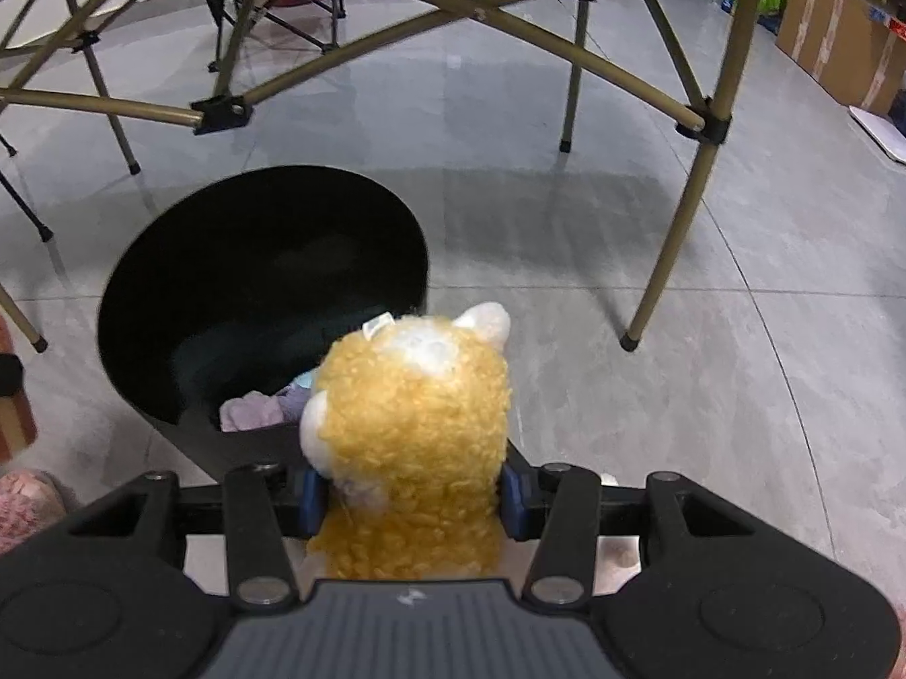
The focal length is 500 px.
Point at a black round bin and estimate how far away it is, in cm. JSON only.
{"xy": [230, 297], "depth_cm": 41.4}
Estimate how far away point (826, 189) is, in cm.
79.3
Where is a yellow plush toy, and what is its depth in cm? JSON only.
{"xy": [405, 415], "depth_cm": 10.0}
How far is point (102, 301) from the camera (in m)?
0.275
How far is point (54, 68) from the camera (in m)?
1.415
